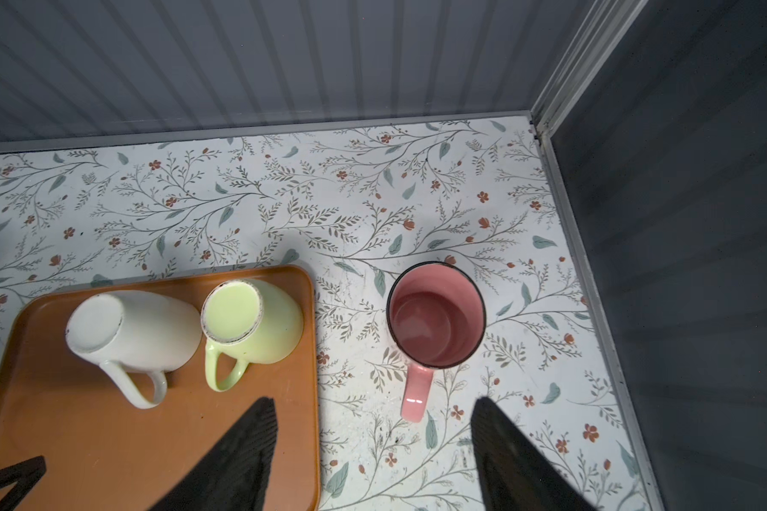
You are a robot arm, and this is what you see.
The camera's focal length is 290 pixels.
To extend this photo's scene beyond the yellow-green mug @ (252, 323), continuing away from the gripper, should I add canvas on the right or left edge? Answer in JSON.
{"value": "left"}
If the camera image were flipped horizontally, on which side of the pink mug @ (437, 316) would the yellow-green mug @ (252, 323) appear, right or left? Answer in JSON.
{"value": "right"}
Suppose the image is mirrored across its vertical midline. Is the orange tray @ (119, 453) then right or left of centre? Answer in JSON.
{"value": "right"}
Suppose the picture is rotated 270 degrees counterclockwise. Is the orange tray @ (119, 453) then in the top or bottom half? Answer in JSON.
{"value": "top"}
